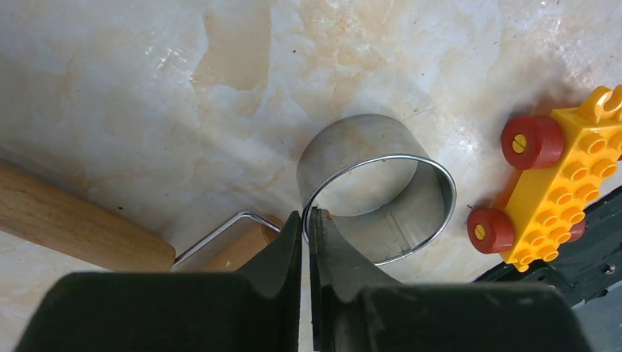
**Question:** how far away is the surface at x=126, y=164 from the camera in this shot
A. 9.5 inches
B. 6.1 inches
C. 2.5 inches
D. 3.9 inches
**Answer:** B

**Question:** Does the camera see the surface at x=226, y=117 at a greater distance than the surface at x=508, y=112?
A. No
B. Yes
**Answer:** A

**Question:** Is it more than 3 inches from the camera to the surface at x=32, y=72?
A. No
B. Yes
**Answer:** B

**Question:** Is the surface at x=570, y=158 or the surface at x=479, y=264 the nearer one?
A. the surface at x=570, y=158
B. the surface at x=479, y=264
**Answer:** A

